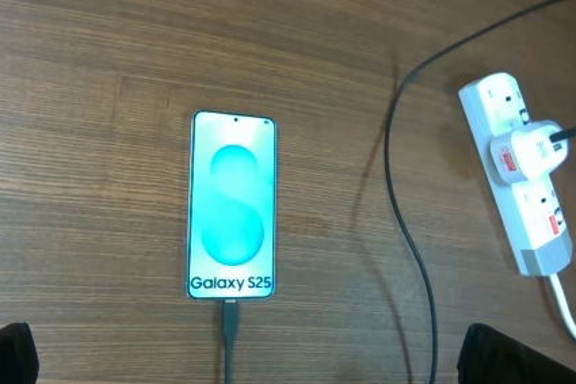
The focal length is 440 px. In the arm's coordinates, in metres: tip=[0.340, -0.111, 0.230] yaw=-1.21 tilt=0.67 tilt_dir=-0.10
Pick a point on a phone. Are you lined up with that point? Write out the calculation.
Phone: at (232, 162)
Going straight down, the gripper lands at: (141, 279)
Offset right in the picture ≈ 0.066 m
Offset up in the picture ≈ 0.092 m
Picture right, in the arm's axes = (cos(yaw), sin(yaw)) = (cos(-1.21), sin(-1.21)) = (0.353, -0.936)
Picture up, in the arm's axes = (-sin(yaw), cos(yaw)) = (0.936, 0.353)
Move = offset right · picture right + offset up · picture up = 0.066 · (0.353, -0.936) + 0.092 · (0.936, 0.353) = (0.109, -0.029) m
Goal = tip + move = (0.340, -0.111) + (0.109, -0.029) = (0.449, -0.140) m
Distance to move = √(0.109² + (-0.029)²) = 0.113 m
Lined up (within 0.02 m)? 0.113 ≥ 0.02, so no
